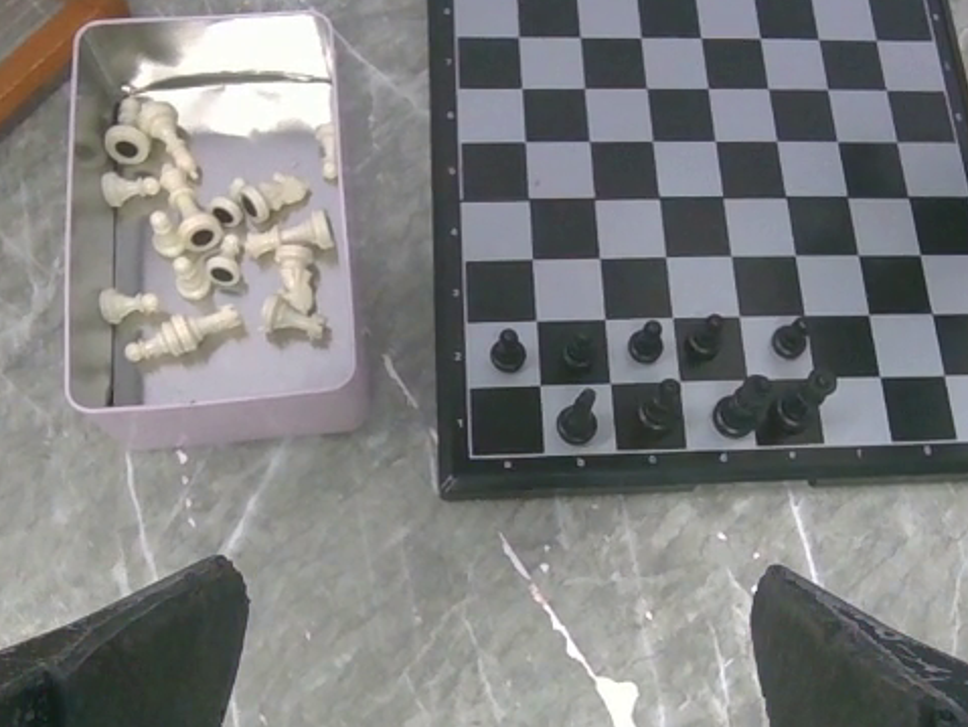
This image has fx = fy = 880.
How far should you strafe to line up with the board seen at (707, 158) (centimeters)?
Answer:
From here, 9.1 centimeters to the right.
How far is the board seen at (707, 158) beyond where the jaws currently end, along the gripper axis (centimeters)?
Answer:
31.2 centimeters more.
Please estimate the fingertips' distance from the black pawn seen at (505, 351). (Unit: centimeters)
Answer:
I'd put it at 24.3 centimeters.
